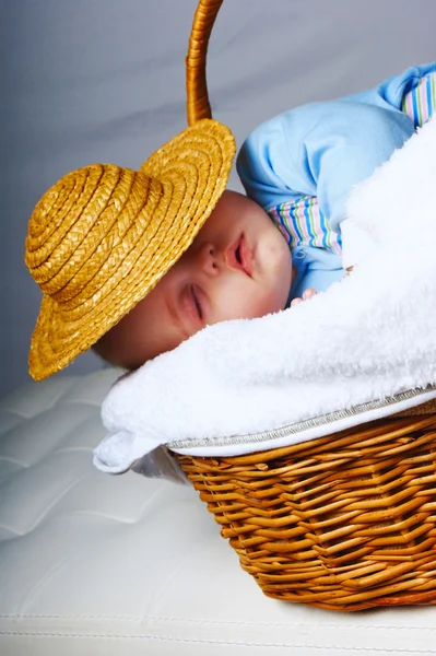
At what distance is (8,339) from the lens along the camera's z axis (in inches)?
91.4

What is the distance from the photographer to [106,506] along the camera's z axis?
1371 millimetres

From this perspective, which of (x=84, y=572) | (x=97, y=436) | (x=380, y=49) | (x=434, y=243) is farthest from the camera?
(x=380, y=49)

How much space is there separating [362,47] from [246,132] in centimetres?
33

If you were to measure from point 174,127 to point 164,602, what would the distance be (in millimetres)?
1410

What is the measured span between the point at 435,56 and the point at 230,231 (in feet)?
3.56

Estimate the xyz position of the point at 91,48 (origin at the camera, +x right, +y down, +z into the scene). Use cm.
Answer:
(-31, -68, 222)

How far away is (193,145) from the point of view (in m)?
1.20

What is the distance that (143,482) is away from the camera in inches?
55.9

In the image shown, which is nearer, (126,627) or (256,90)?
(126,627)

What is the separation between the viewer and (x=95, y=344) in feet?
3.91

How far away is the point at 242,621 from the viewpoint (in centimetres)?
101

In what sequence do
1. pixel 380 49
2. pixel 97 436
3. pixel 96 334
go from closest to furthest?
pixel 96 334 < pixel 97 436 < pixel 380 49

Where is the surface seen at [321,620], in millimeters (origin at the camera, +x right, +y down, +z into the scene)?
(111, 314, 983)

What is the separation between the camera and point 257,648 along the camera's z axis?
979 mm

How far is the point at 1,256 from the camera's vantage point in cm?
229

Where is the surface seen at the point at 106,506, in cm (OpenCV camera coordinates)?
(-17, 27, 137)

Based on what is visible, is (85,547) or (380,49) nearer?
(85,547)

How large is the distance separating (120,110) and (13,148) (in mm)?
285

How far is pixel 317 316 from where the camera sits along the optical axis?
803mm

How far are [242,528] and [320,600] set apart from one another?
0.12 meters

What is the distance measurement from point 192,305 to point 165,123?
3.89ft

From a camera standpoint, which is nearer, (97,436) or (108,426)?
(108,426)
